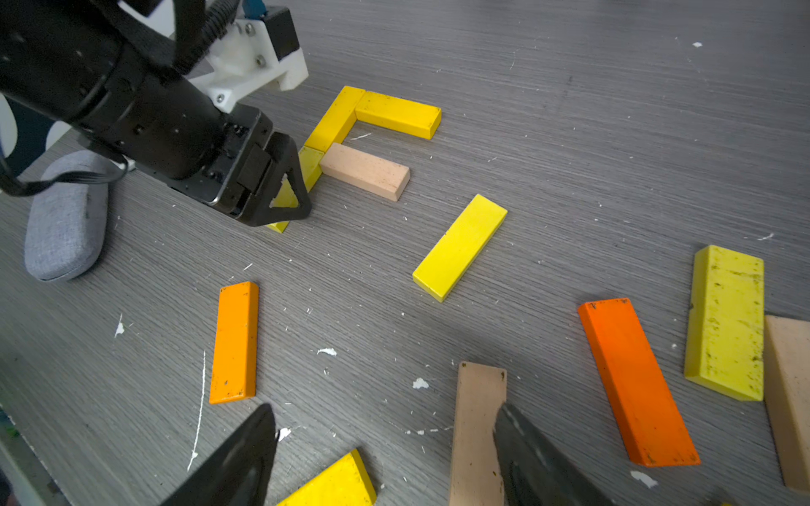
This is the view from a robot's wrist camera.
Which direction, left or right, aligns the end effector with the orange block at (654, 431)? right
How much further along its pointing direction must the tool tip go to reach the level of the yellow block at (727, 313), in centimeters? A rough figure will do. 8 centimeters
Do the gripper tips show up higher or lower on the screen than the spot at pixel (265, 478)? higher
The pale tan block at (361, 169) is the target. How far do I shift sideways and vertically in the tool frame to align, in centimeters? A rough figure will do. left: 3 centimeters, up: 3 centimeters
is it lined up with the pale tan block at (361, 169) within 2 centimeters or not nope
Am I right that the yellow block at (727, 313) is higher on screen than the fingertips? yep
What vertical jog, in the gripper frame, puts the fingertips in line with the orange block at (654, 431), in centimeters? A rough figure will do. down: 7 centimeters
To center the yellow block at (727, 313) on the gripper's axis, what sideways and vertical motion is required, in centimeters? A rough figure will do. right: 21 centimeters, down: 2 centimeters
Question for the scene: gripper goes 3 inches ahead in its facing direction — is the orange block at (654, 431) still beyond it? nope
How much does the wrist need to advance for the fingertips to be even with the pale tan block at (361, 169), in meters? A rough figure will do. 0.22 meters
